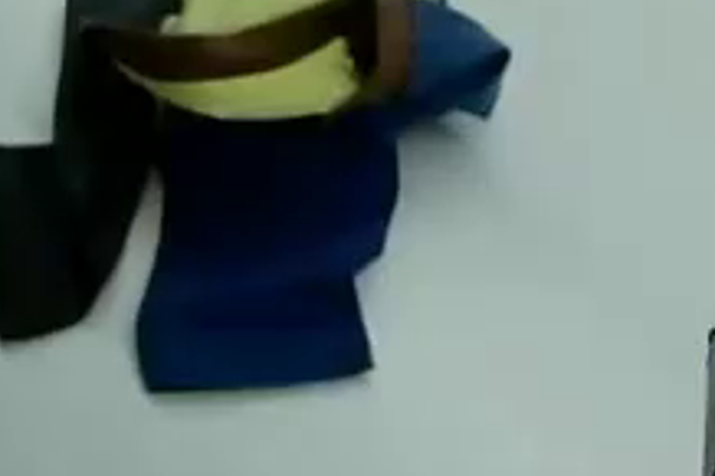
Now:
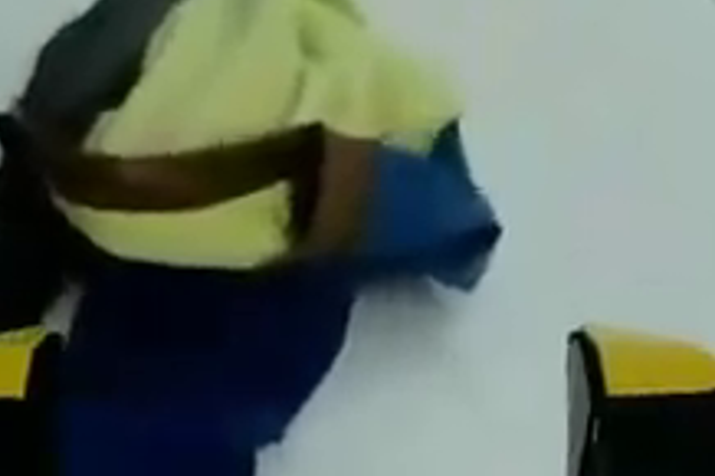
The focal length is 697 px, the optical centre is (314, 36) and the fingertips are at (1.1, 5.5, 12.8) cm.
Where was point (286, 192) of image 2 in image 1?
[344, 46]
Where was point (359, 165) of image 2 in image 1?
[402, 16]
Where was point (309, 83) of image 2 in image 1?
out of view
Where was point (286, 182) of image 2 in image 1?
[342, 39]
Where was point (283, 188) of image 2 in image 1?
[341, 44]
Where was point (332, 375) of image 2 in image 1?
[400, 203]
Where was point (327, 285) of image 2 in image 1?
[377, 130]
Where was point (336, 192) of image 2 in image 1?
[388, 38]
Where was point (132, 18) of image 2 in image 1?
out of view
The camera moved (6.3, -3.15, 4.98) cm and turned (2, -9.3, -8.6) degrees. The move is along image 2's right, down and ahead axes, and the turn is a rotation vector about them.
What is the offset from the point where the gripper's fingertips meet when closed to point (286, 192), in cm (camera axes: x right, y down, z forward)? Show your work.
In image 1: (344, 46)
Lens distortion: small
With the camera's turn undone = (344, 46) rotated by (-2, 9.3, 8.6) degrees = (455, 84)
Parallax in x = 455 − 286 = 169 px
Pixels from centre = 455 − 314 = 141 px
Depth = (focal length × move right − pixels from centre × move ahead) ÷ parallax = (697 × 6.3 − 141 × 4.98) ÷ 169 = (4391.1 − 702.18) ÷ 169 = 3688.92 ÷ 169 = 21.8 cm
Right of the camera = (x − centre x) × depth ÷ focal length = (286 − 314) × 21.8 ÷ 697 = -0.9 cm
Down from the camera = (y − centre y) × depth ÷ focal length = (192 − 36) × 21.8 ÷ 697 = 4.9 cm
Offset = (right, down, depth) − fingertips = (-0.9, 4.9, 21.8) − (1.1, 5.5, 12.8) = (-2.0, -0.6, 9.0) cm
Between the fingers? no
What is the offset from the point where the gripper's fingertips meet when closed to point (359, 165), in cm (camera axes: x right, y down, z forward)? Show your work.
In image 1: (402, 16)
Lens distortion: small
With the camera's turn undone = (402, 16) rotated by (-2, 9.3, 8.6) degrees = (520, 63)
Parallax in x = 520 − 359 = 161 px
Pixels from centre = 520 − 314 = 206 px
Depth = (focal length × move right − pixels from centre × move ahead) ÷ parallax = (697 × 6.3 − 206 × 4.98) ÷ 161 = (4391.1 − 1025.88) ÷ 161 = 3365.22 ÷ 161 = 20.9 cm
Right of the camera = (x − centre x) × depth ÷ focal length = (359 − 314) × 20.9 ÷ 697 = 1.3 cm
Down from the camera = (y − centre y) × depth ÷ focal length = (165 − 36) × 20.9 ÷ 697 = 3.9 cm
Offset = (right, down, depth) − fingertips = (1.3, 3.9, 20.9) − (1.1, 5.5, 12.8) = (0.2, -1.6, 8.1) cm
Between the fingers? no
